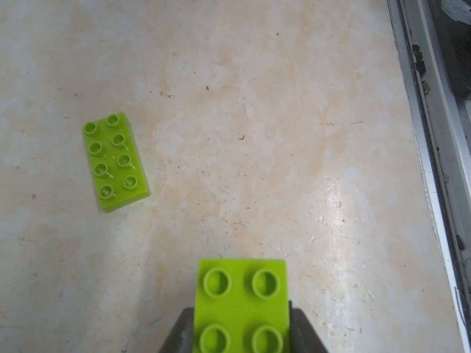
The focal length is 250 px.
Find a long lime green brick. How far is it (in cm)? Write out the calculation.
Location: (242, 313)
Edges: (194, 320), (289, 320)
Apparent size = 289 − 194 = 95 px
Actual size ≈ 3.0 cm
Depth = focal length × actual size ÷ apparent size = 250 × 3.0 ÷ 95 = 7.9 cm
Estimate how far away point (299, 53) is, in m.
0.22
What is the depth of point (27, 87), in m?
0.19
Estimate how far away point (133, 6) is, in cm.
22.6
